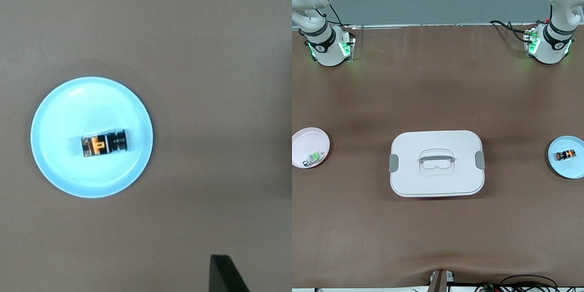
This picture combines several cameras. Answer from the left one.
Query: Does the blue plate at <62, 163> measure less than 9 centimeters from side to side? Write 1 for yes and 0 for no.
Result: 0
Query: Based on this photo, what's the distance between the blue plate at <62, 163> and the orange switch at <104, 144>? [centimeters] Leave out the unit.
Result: 8.2
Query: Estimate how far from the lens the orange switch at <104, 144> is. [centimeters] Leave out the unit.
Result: 56.3
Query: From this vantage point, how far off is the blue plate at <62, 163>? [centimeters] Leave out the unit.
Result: 59.8
